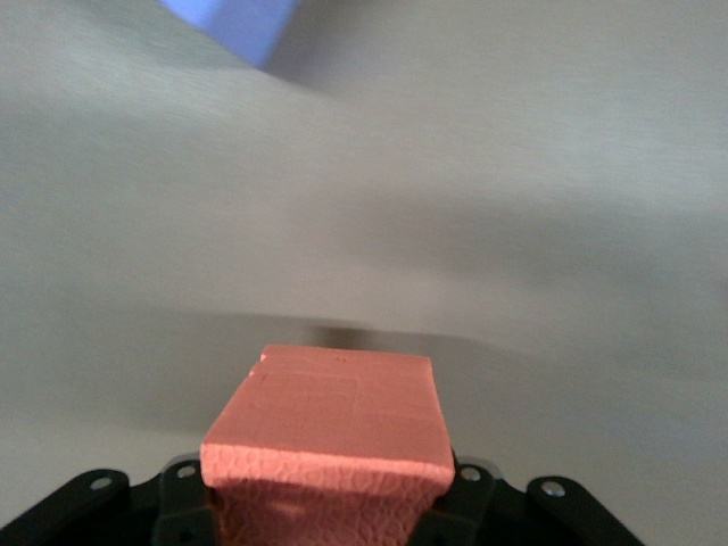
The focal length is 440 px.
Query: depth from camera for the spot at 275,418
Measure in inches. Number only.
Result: 4.6
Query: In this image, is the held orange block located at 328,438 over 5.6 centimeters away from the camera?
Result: Yes
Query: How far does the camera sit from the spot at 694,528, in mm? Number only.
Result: 229
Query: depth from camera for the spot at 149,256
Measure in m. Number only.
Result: 0.188
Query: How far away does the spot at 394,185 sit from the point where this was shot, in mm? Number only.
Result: 181
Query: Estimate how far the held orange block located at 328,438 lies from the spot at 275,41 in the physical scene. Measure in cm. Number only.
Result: 14.3
